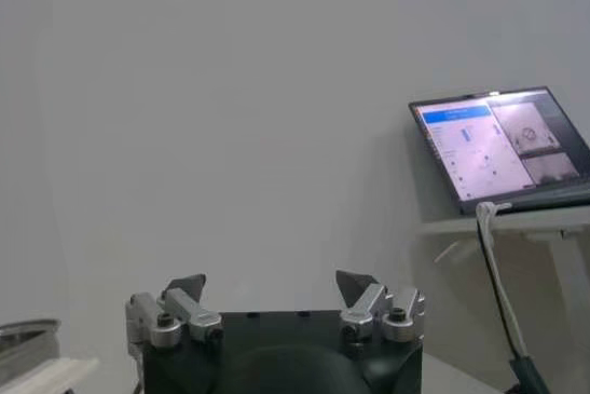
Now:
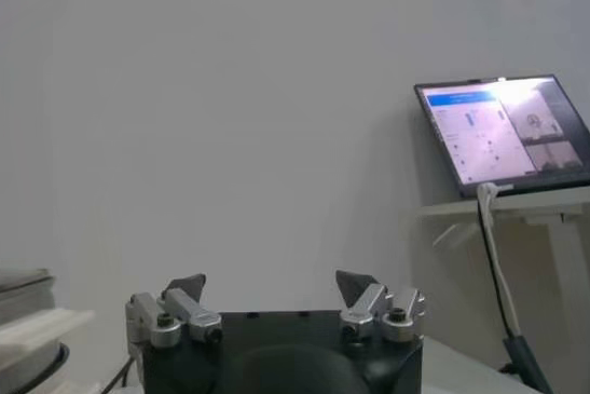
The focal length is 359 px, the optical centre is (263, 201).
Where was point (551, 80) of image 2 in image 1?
[544, 92]
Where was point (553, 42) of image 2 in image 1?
[544, 55]
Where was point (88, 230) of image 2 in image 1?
[89, 259]
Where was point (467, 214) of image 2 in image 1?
[467, 232]
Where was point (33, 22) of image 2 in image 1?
[31, 54]
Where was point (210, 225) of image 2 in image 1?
[211, 249]
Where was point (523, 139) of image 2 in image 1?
[519, 153]
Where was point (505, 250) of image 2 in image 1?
[507, 266]
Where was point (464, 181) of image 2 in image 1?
[463, 198]
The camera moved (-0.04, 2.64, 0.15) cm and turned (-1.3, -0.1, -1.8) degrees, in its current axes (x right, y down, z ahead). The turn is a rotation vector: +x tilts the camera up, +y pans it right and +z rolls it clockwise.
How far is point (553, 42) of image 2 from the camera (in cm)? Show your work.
Match in image 1: (544, 55)
Lens distortion: small
With the camera's turn undone = (544, 55) rotated by (1.3, 0.1, 1.8) degrees = (552, 54)
Parallax in y = 54 - 42 = 12 px
Pixels from centre = 54 - 201 = -147 px
Depth = (focal length * move down - pixels from centre * move ahead) / parallax = (359 * 2.64 - (-147) * 0.15) / 12 = (947.76 - (-22.05)) / 12 = 969.81 / 12 = 80.8 cm
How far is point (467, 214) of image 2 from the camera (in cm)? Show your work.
Match in image 1: (467, 232)
Lens distortion: small
With the camera's turn undone = (467, 232) rotated by (1.3, 0.1, 1.8) degrees = (466, 230)
Parallax in y = 230 - 214 = 16 px
Pixels from centre = 230 - 201 = 29 px
Depth = (focal length * move down - pixels from centre * move ahead) / parallax = (359 * 2.64 - 29 * 0.15) / 16 = (947.76 - 4.35) / 16 = 943.41 / 16 = 59.0 cm
